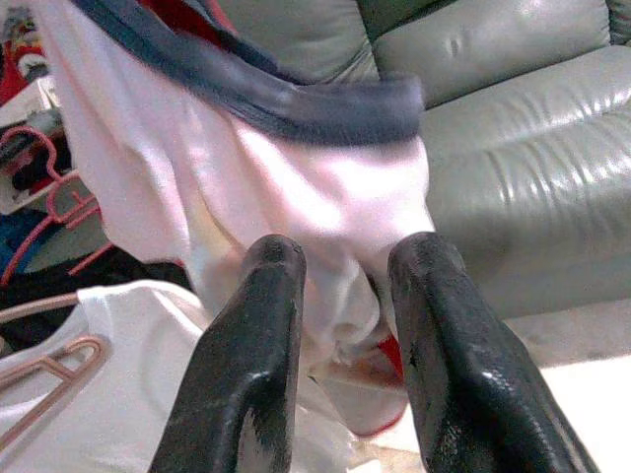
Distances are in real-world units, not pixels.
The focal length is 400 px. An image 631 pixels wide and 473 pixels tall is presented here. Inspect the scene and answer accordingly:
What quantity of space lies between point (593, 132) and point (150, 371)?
78.3 centimetres

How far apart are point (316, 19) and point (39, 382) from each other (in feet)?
3.183

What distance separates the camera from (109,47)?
0.152m

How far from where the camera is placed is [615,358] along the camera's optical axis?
81.0 centimetres

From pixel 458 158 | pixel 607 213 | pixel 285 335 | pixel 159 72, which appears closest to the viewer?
pixel 285 335

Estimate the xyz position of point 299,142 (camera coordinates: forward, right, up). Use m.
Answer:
(0.117, -0.006, 0.027)

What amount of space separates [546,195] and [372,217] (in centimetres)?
64.1

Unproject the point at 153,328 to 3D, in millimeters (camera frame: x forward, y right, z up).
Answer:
(405, -167, -95)

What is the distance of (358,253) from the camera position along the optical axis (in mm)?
113

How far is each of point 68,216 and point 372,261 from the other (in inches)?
22.39

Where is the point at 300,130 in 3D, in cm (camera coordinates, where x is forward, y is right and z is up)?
(11.7, -0.5, 3.0)

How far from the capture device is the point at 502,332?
0.062 m

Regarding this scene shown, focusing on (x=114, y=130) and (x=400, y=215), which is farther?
(x=114, y=130)

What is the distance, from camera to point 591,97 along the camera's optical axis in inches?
30.80

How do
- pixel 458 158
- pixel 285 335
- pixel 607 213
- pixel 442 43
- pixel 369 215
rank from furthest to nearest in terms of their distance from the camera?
1. pixel 442 43
2. pixel 458 158
3. pixel 607 213
4. pixel 369 215
5. pixel 285 335

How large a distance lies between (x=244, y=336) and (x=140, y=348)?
0.407 metres

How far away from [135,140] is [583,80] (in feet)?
3.212

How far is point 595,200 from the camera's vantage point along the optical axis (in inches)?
24.39

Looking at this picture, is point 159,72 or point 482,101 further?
point 482,101

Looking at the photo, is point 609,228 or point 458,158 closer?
point 609,228

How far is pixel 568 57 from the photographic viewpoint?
0.950 metres

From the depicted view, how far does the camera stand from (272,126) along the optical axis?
12.0cm

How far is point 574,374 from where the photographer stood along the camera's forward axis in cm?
81.9
